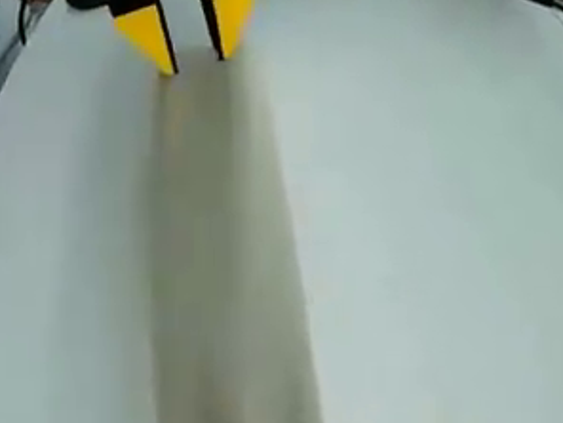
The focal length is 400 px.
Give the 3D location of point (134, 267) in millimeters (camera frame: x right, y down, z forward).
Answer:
(-67, 24, 172)

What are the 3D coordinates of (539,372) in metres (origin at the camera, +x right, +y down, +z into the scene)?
(0.126, 0.069, 0.152)

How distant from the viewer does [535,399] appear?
0.145m

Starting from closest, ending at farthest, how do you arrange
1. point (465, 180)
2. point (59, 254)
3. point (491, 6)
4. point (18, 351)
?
point (18, 351) < point (59, 254) < point (465, 180) < point (491, 6)

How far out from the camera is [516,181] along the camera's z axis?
214 mm

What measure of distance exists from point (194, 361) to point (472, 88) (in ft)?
0.837

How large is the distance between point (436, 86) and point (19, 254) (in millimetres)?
273

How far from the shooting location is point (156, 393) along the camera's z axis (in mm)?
142

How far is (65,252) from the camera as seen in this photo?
17.5 cm

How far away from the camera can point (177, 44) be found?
26.8cm

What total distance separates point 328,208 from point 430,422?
0.108 metres

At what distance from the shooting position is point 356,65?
0.850 ft

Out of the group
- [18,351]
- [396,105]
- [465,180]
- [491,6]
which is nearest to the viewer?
[18,351]

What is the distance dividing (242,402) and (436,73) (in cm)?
24.9

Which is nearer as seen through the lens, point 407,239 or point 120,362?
point 120,362

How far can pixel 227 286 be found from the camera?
0.164 metres

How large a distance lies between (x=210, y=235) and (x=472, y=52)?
266 millimetres

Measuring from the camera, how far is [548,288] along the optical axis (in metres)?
0.177

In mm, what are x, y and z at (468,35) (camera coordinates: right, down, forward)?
(162, -165, 305)

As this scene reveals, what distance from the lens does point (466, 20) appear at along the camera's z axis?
32.3 cm

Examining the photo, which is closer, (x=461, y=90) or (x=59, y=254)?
(x=59, y=254)

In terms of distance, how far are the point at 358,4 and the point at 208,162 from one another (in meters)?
0.226

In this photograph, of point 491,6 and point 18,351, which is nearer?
point 18,351
